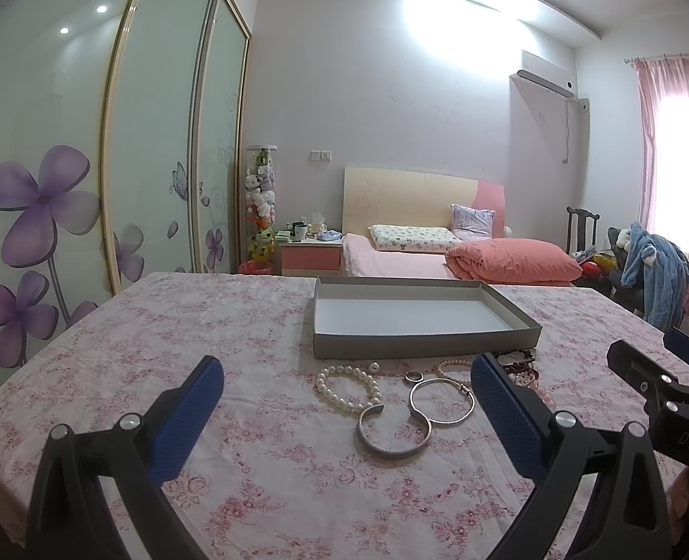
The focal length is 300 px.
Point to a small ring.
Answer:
[413, 376]

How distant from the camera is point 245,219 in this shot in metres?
2.395

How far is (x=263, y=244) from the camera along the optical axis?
7.352 ft

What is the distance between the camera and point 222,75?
1563 millimetres

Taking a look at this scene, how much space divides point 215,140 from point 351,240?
4.067ft

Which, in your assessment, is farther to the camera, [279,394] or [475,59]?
[475,59]

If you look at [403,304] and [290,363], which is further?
[403,304]

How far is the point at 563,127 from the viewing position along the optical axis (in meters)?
2.249

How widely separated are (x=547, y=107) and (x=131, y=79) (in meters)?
3.436

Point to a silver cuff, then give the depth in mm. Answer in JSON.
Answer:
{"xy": [393, 433], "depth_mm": 241}

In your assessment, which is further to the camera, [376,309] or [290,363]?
[376,309]

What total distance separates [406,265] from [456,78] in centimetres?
186.7

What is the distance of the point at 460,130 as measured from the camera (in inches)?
89.08

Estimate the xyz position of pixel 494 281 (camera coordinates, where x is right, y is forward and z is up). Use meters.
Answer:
(0.746, 1.354, -0.011)

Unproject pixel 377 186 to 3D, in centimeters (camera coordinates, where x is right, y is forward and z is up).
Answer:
(27.1, 233.6, 75.7)

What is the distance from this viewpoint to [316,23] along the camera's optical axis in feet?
6.131

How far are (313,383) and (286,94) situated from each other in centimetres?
246.7

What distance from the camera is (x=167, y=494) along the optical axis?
14.9 cm

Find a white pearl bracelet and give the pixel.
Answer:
(347,389)

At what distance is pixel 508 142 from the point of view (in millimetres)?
2308
